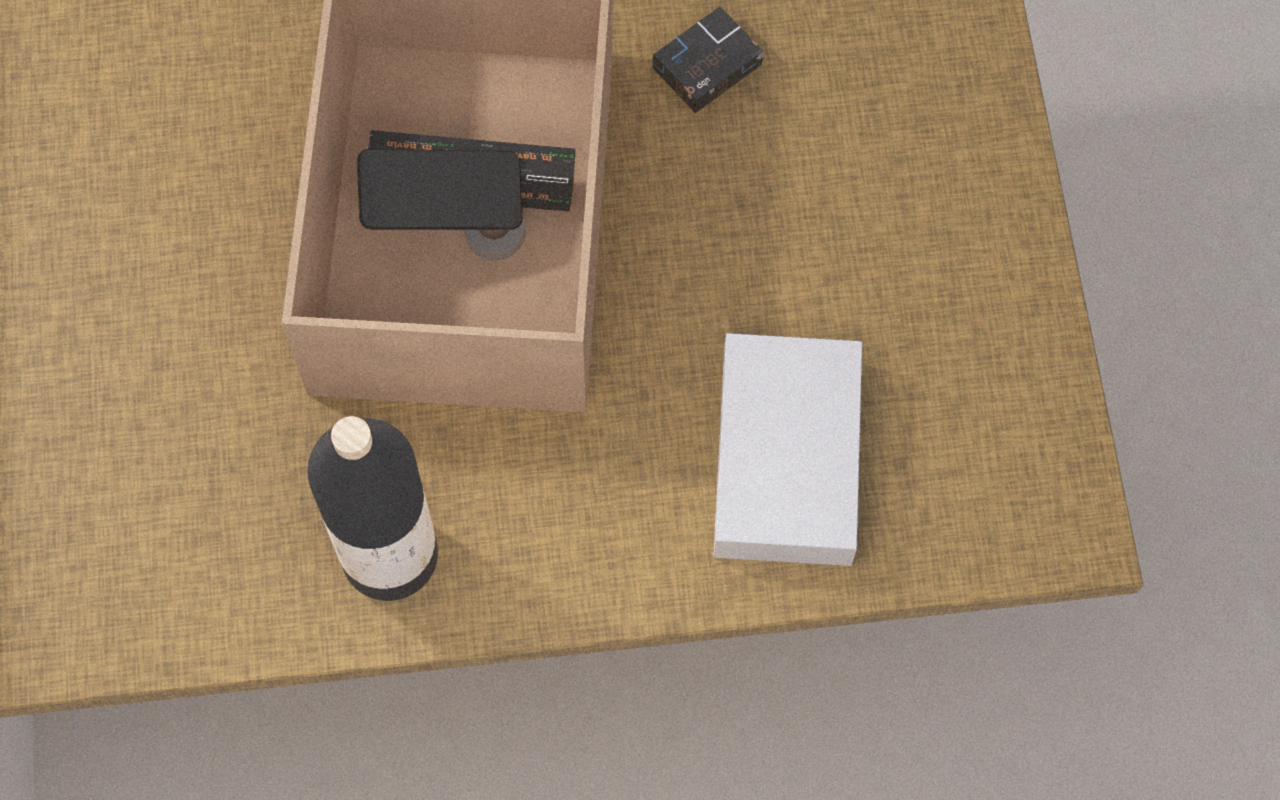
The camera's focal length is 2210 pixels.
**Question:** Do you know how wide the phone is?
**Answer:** About 0.07 m.

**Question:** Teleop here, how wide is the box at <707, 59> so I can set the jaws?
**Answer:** I'd estimate 0.09 m.

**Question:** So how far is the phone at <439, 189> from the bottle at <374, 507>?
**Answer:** Estimated: 0.39 m.

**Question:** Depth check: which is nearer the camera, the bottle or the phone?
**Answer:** Pretty sure it's the bottle.

